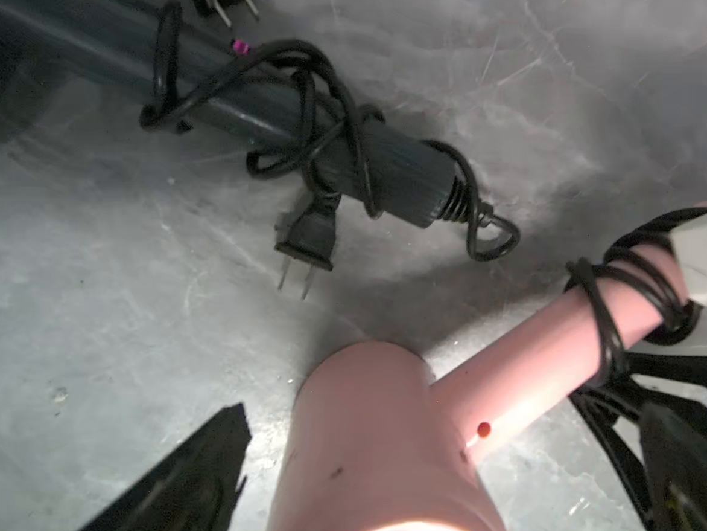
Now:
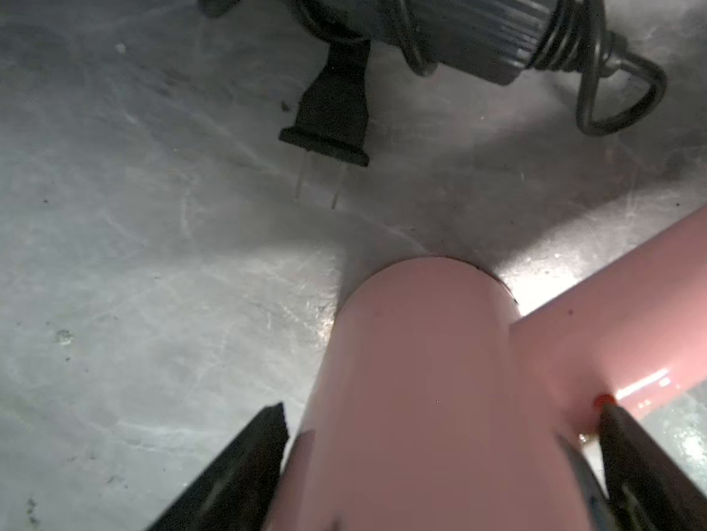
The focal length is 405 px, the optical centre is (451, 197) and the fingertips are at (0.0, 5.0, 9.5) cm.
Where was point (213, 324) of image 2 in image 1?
[189, 386]
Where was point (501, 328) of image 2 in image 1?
[424, 389]
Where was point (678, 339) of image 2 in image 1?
[524, 390]
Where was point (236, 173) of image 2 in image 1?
[234, 270]
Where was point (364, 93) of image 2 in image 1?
[334, 225]
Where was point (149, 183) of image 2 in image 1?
[167, 273]
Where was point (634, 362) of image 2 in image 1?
[501, 403]
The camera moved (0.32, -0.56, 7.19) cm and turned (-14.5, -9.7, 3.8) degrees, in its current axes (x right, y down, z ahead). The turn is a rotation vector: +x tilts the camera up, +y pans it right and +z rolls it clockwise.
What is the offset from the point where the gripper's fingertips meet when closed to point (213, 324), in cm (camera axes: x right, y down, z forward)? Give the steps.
Match in image 1: (189, 386)
Lens distortion: small
Without the rotation = (189, 386) rotated by (14.5, 9.7, -3.8) degrees = (301, 274)
Shift in x = 301 − 213 = 88 px
Pixels from centre = 301 − 451 = -150 px
Depth = (focal length × move right − pixels from centre × move ahead) ÷ shift = (405 × 0.32 − (-150) × 7.19) ÷ 88 = (129.6 − (-1078.5)) ÷ 88 = 1208.1 ÷ 88 = 13.7 cm
Right of the camera ≈ -8.0 cm
Down from the camera ≈ 4.0 cm
Offset = (right, down, depth) − fingertips = (-8.0, 4.0, 13.7) − (0.0, 5.0, 9.5) = (-8.0, -1.0, 4.2) cm
If I closed now, would that point be between the fingertips? no
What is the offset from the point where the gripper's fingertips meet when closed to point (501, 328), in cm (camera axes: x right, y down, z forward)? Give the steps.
Match in image 1: (424, 389)
Lens distortion: small, but non-square pixels can throw off triangulation
Estimated depth ≈ 11.3 cm
Right of the camera ≈ 1.4 cm
Down from the camera ≈ 3.4 cm
Offset = (right, down, depth) − fingertips = (1.4, 3.4, 11.3) − (0.0, 5.0, 9.5) = (1.4, -1.6, 1.8) cm
If I closed now, would that point be between the fingertips? no
